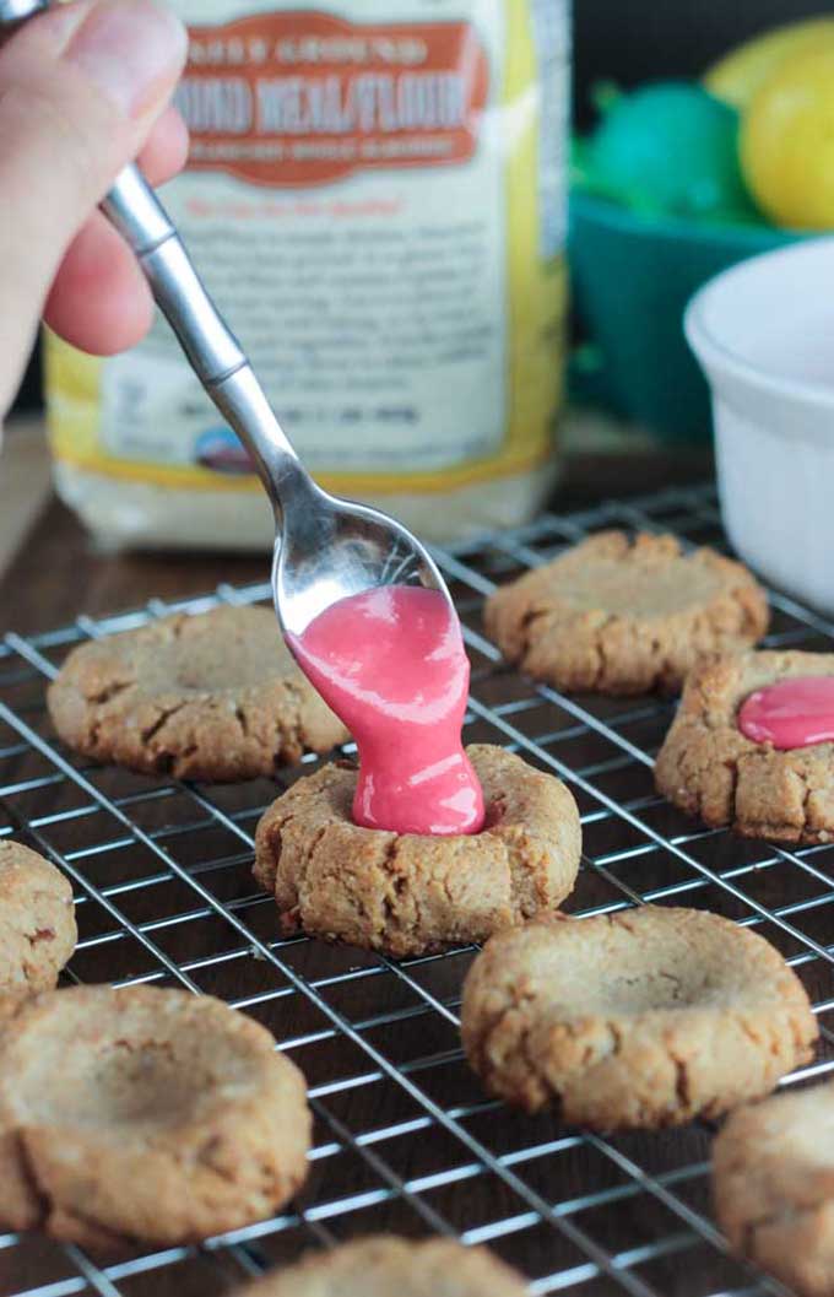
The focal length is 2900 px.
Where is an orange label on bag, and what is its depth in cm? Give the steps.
Pixel: (330, 97)
Endpoints: (177, 100), (488, 90)
Size in pixels = √((488 - 177)² + (100 - 90)²) = 311 px
Actual size ≈ 6.7 cm
Distance = focal length · actual size / size in pixels = 2900 · 6.7 / 311 = 62.5 cm
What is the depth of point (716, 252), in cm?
66.4
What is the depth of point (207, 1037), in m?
0.46
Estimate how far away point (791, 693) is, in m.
0.54
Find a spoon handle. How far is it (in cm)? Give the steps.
Pixel: (202, 330)
Endpoints: (117, 177), (288, 487)
Size in pixels = √((288 - 117)² + (487 - 177)²) = 354 px
Actual size ≈ 6.2 cm
Distance = focal length · actual size / size in pixels = 2900 · 6.2 / 354 = 50.8 cm
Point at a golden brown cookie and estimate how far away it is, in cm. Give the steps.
Pixel: (633, 1017)
Endpoints: (462, 1017), (812, 1017)
Size in pixels = 812 - 462 = 350 px
Actual size ≈ 5.6 cm
Distance = focal length · actual size / size in pixels = 2900 · 5.6 / 350 = 46.4 cm
